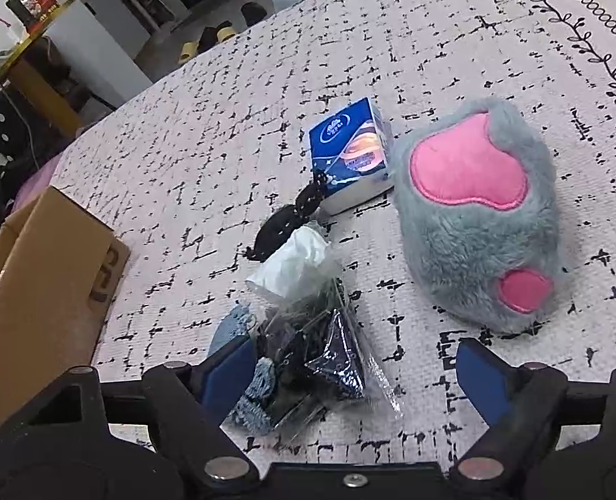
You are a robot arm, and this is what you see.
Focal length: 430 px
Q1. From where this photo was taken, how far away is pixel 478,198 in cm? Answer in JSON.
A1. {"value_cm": 14.8}

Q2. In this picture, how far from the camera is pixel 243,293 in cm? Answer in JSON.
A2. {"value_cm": 26.9}

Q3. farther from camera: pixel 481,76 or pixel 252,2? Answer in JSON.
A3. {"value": "pixel 252,2"}

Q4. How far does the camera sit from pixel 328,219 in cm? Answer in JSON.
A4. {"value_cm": 27.1}

